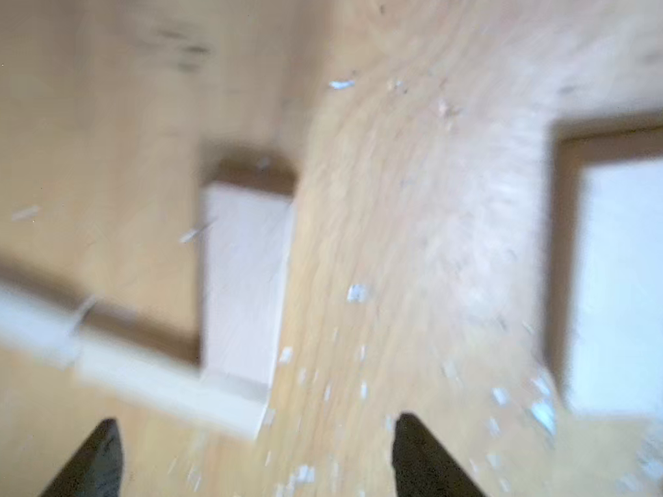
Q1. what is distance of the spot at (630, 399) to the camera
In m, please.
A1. Close to 0.173 metres.

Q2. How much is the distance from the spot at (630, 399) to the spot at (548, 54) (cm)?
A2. roughly 11.2 centimetres

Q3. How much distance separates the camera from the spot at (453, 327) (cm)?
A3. About 18.0 centimetres from the camera.

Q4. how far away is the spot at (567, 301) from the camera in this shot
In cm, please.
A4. Approximately 15.9 centimetres.

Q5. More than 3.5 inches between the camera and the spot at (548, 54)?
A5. yes

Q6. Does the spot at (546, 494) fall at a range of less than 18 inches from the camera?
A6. yes

